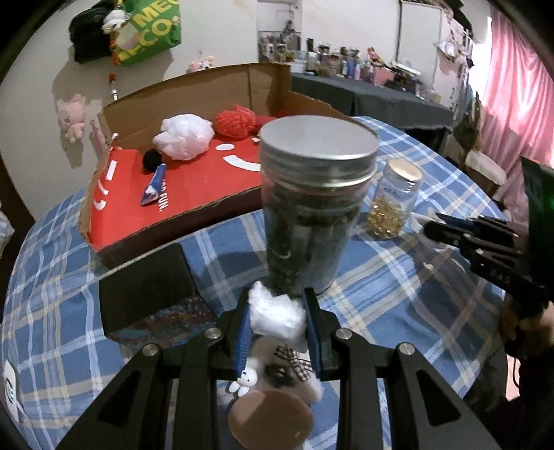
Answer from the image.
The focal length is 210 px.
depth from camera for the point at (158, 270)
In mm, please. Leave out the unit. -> 109
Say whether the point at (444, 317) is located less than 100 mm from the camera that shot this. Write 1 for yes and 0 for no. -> 0
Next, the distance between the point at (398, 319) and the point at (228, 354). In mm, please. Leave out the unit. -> 148
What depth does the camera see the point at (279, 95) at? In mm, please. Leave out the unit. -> 371
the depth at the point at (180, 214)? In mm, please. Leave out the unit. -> 174
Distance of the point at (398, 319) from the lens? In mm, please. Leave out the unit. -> 151
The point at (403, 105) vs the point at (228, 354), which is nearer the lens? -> point at (228, 354)
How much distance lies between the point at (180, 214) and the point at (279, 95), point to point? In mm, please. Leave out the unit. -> 356
